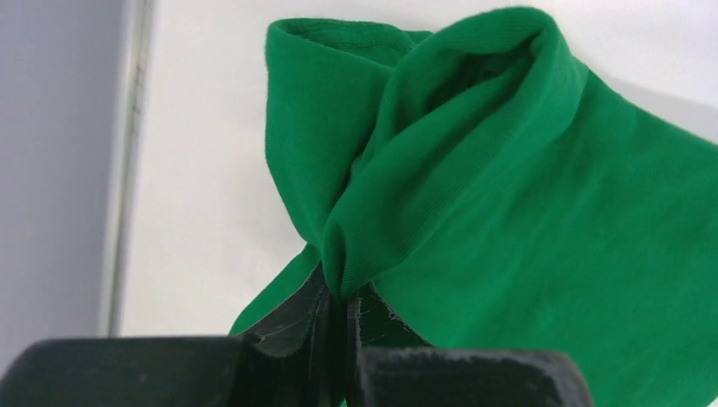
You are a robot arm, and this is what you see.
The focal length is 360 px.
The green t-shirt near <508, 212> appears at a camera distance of 17.2 cm.
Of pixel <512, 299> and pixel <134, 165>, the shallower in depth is pixel <512, 299>.
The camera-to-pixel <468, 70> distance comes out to 12.9 cm.
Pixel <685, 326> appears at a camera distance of 18.7 cm.
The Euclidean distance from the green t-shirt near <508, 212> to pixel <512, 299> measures 5.0 cm.
